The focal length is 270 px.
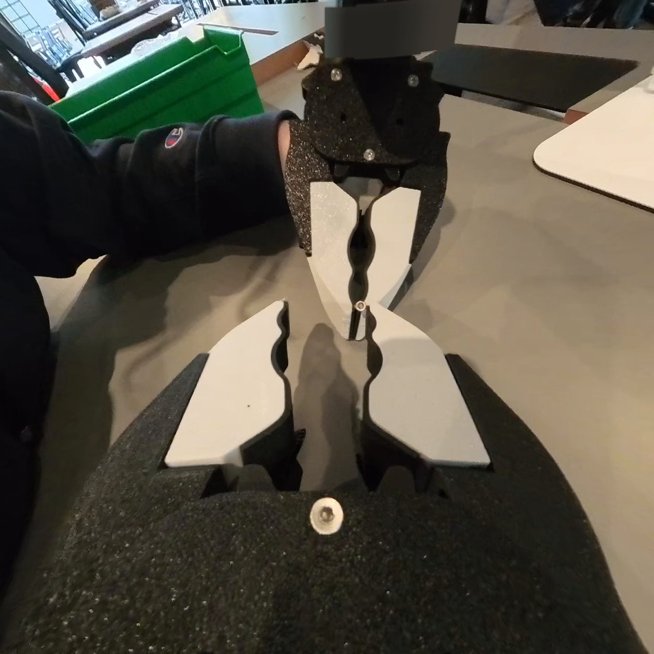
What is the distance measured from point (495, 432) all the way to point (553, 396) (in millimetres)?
99

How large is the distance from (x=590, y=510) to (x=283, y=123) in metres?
0.287

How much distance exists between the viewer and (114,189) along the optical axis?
24.5 centimetres

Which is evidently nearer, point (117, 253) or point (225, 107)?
point (117, 253)

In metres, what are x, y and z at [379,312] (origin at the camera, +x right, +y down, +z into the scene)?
(0.022, -0.006, 0.115)

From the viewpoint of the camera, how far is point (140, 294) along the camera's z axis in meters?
0.273

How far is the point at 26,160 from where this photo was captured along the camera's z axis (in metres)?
0.210

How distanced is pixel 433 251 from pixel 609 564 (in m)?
0.179

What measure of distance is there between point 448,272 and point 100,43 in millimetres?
3150

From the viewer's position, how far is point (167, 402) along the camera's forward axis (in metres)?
0.075

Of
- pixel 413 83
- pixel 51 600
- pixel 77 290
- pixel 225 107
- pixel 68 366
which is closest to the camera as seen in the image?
pixel 51 600

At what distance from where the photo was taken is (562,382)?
0.138 metres

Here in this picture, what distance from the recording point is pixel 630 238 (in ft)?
0.554

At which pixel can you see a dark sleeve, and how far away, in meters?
(141,191), 0.242 meters

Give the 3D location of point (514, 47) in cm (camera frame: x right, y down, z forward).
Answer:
(23.6, -35.2, 34.5)

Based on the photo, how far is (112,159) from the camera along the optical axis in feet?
0.792

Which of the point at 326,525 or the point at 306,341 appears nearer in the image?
the point at 326,525

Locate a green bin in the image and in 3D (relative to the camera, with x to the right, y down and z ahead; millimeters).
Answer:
(170, 88), at (-178, -271, 312)

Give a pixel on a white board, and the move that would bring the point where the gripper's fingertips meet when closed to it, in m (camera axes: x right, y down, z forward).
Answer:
(601,159), offset (0.205, -0.115, 0.062)

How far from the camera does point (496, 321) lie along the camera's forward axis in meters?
0.164

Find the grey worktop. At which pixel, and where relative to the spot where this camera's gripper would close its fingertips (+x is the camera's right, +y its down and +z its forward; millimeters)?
(530, 283), offset (127, -17, 28)
